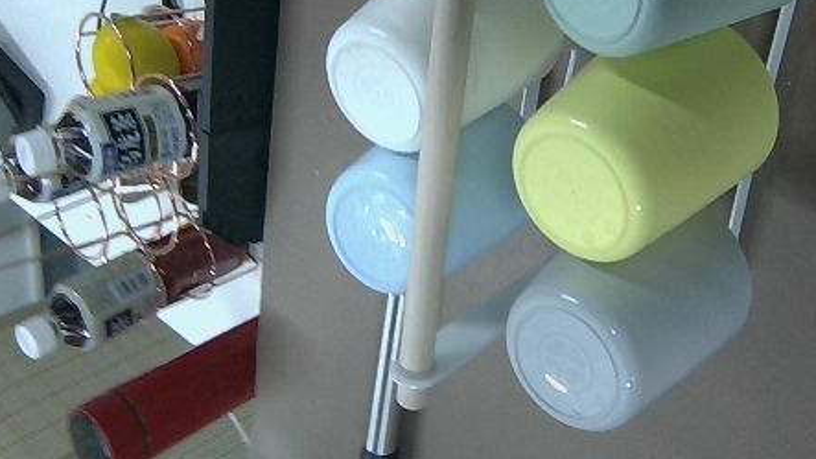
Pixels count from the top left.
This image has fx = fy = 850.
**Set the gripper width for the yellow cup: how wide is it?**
around 6.2 centimetres

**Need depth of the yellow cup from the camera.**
around 27.2 centimetres

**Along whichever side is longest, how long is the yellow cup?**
around 9.8 centimetres

